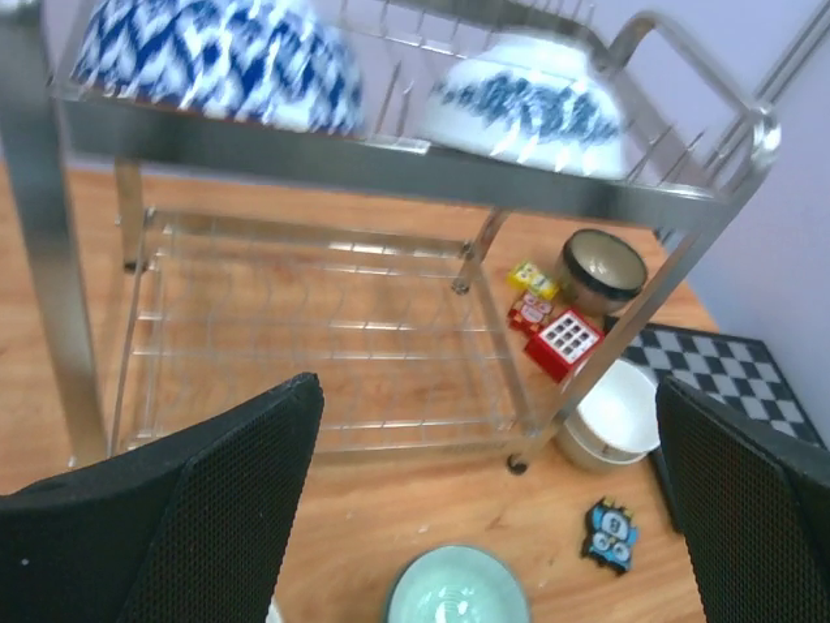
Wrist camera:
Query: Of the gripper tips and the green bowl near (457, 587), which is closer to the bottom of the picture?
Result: The green bowl near (457, 587).
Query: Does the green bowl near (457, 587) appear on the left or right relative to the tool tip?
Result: Left.
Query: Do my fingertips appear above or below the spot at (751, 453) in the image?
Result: Above.
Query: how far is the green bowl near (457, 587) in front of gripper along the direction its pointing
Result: 4.1cm.
